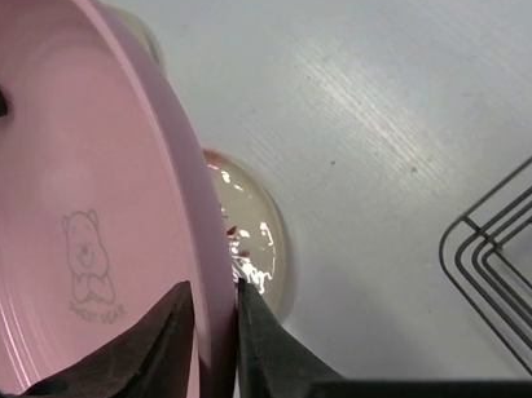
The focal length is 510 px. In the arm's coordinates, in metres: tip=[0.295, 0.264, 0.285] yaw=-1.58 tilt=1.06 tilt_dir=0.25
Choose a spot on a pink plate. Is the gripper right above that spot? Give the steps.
Pink plate: pixel (89, 172)
Going straight down, the gripper lands at: (376, 294)
Gap right in the picture ~ -0.061 m
Gap up in the picture ~ 0.045 m
Picture right, in the arm's axes = (cos(yaw), sin(yaw)) = (cos(-1.58), sin(-1.58)) = (-0.009, -1.000)
Picture up, in the arm's axes = (-sin(yaw), cos(yaw)) = (1.000, -0.009)
Move = gap right * picture right + gap up * picture up = -0.061 * (-0.009, -1.000) + 0.045 * (1.000, -0.009) = (0.046, 0.061) m
New position = tip + move = (0.295, 0.264) + (0.046, 0.061) = (0.341, 0.325) m
Distance to move = sqrt(0.046**2 + 0.061**2) = 0.076 m
Lined up (within 0.02 m)? 0.076 >= 0.02, so no
